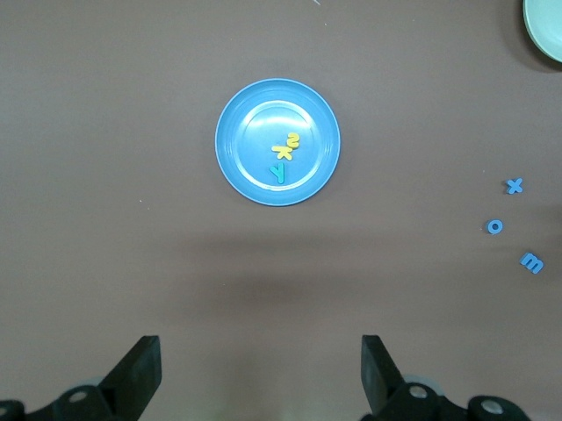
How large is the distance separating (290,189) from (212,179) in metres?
0.131

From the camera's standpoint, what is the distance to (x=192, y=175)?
0.570 m

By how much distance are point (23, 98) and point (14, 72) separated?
4.1cm

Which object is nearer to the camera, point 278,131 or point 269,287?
point 278,131

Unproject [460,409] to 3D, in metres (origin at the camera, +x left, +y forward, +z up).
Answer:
(-0.055, 0.104, -0.060)

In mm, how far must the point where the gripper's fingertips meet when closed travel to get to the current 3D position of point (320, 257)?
434

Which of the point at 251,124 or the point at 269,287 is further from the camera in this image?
the point at 269,287

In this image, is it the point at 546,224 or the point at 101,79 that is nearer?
the point at 101,79

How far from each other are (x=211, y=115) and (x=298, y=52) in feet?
0.563

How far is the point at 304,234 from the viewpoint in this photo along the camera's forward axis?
585 millimetres

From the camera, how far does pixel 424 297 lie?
0.603 m

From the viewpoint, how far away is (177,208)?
0.578m

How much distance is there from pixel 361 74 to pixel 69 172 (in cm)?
50.9

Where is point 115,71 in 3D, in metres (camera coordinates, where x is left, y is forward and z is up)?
(0.271, 0.543, 0.230)

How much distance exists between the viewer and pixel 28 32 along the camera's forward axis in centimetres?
53.4

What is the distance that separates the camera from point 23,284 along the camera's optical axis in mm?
600

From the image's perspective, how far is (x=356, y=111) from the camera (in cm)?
55.3

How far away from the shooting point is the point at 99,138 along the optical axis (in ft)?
1.836

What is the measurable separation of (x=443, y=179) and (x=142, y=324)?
1.921 ft

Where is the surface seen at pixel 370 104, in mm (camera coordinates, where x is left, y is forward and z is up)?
(-140, 551, 178)

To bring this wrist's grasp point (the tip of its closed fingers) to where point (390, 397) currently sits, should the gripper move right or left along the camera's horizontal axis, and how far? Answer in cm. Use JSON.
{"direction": "right", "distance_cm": 4.5}

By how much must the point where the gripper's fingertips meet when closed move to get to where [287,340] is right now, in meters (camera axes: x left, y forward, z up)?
(-0.017, 0.451, -0.167)

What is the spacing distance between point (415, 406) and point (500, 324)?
0.642m

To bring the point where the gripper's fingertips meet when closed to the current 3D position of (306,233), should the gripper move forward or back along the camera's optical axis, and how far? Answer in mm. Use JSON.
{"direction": "forward", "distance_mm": 421}

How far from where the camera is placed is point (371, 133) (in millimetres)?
558
